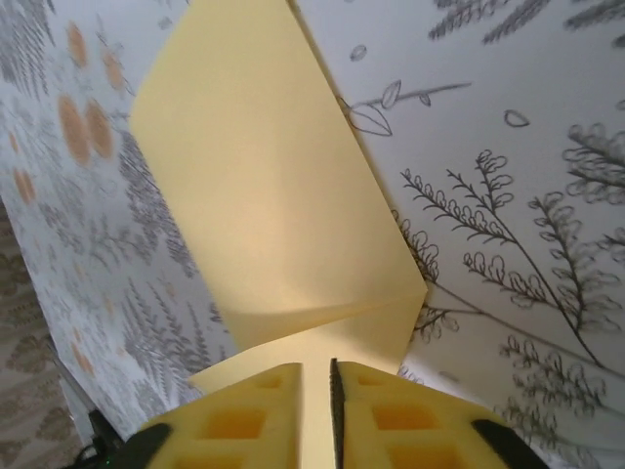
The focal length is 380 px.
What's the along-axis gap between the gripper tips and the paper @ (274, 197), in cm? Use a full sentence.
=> The approach depth from the fingertips to the paper @ (274, 197) is about 3.8 cm.
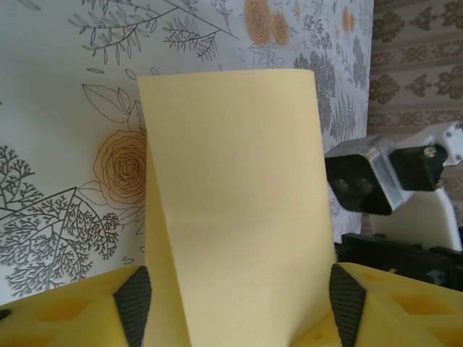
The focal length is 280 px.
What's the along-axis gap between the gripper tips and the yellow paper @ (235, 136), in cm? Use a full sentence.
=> The approach depth from the fingertips to the yellow paper @ (235, 136) is about 3.2 cm.
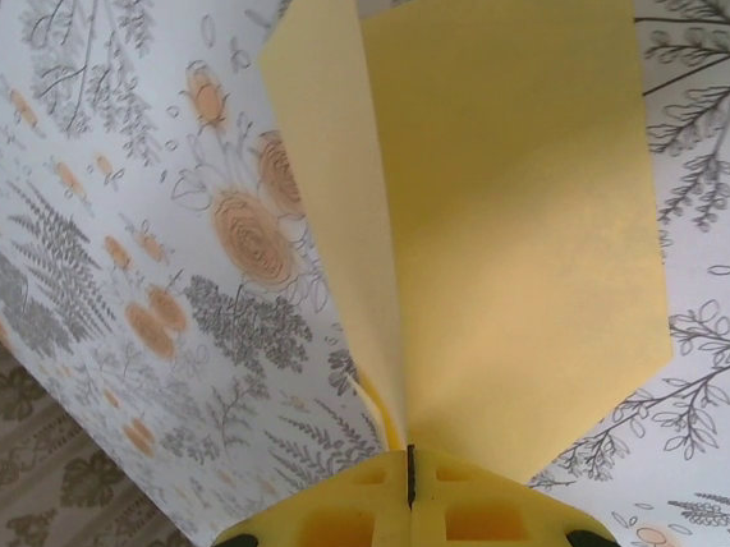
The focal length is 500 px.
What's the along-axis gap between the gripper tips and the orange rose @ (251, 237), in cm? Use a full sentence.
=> The approach depth from the fingertips to the orange rose @ (251, 237) is about 11.4 cm.
